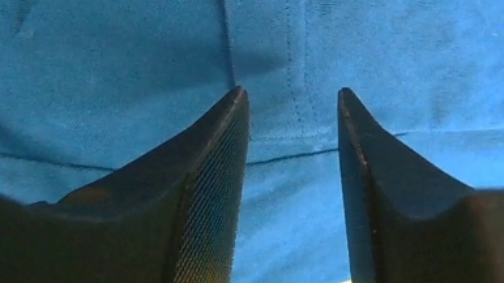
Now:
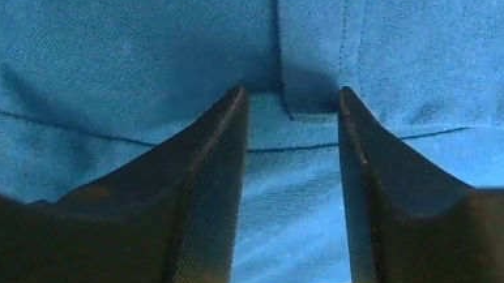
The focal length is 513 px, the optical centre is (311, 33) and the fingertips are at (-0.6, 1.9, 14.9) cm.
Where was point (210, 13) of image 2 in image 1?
[168, 46]
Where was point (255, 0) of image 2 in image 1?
[207, 32]
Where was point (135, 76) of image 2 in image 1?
[102, 107]
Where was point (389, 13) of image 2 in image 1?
[328, 35]
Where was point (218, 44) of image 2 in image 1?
[177, 74]
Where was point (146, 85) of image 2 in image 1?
[113, 115]
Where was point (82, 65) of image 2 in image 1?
[52, 101]
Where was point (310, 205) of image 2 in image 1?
[271, 215]
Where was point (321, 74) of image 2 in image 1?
[272, 94]
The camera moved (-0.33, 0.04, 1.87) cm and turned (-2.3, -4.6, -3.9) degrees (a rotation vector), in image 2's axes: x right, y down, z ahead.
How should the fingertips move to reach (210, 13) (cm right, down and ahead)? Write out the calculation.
Match in image 1: (168, 46)
Lens distortion: small
Corrected for the turn = (168, 46) rotated by (2.3, 4.6, 3.9) degrees = (212, 17)
Shift in y = 17 − 13 = 4 px, too small to triangulate
Depth ≈ 13.4 cm
Right of the camera = (x − centre x) × depth / focal length = (210 − 311) × 13.4 / 513 = -2.6 cm
Down from the camera = (y − centre y) × depth / focal length = (13 − 33) × 13.4 / 513 = -0.5 cm
From the fingertips = (right, down, depth) − fingertips = (-2.6, -0.5, 13.4) − (-0.6, 1.9, 14.9) = (-2.0, -2.4, -1.5) cm
Is that point where the fingertips would close? no
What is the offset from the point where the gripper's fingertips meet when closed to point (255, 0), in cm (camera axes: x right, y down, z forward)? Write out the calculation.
Match in image 1: (207, 32)
Lens distortion: small
Corrected for the turn = (207, 32) rotated by (2.3, 4.6, 3.9) degrees = (250, 6)
Shift in y = 6 − 0 = 6 px, too small to triangulate
Depth ≈ 13.5 cm
Right of the camera = (x − centre x) × depth / focal length = (255 − 311) × 13.5 / 513 = -1.5 cm
Down from the camera = (y − centre y) × depth / focal length = (0 − 33) × 13.5 / 513 = -0.9 cm
From the fingertips = (right, down, depth) − fingertips = (-1.5, -0.9, 13.5) − (-0.6, 1.9, 14.9) = (-0.9, -2.8, -1.4) cm
Is that point where the fingertips would close? no
